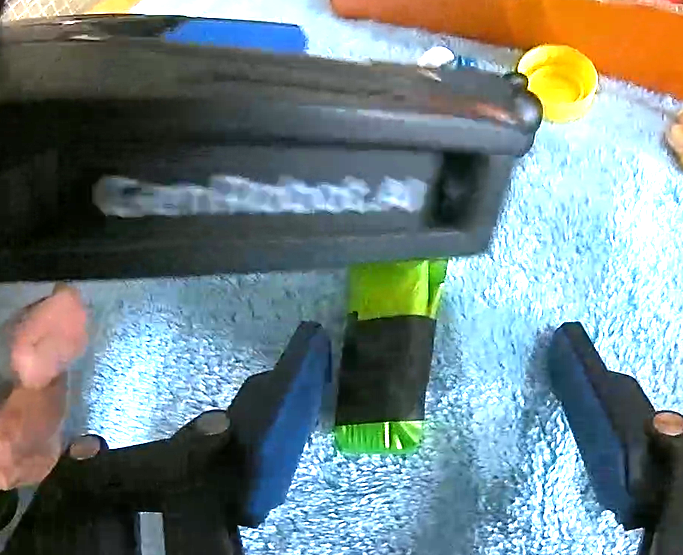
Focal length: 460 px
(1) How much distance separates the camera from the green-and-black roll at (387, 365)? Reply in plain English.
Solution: 115 millimeters or so.
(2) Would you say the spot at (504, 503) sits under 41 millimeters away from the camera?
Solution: nope
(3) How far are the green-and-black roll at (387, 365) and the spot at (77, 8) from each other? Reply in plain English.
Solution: roughly 1168 millimeters
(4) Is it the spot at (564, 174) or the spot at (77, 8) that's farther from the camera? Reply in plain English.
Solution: Farther: the spot at (77, 8)
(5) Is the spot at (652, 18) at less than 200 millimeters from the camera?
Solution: yep
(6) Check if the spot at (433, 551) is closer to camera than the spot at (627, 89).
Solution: yep
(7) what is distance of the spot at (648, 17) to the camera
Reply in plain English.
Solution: 105 millimeters, roughly.
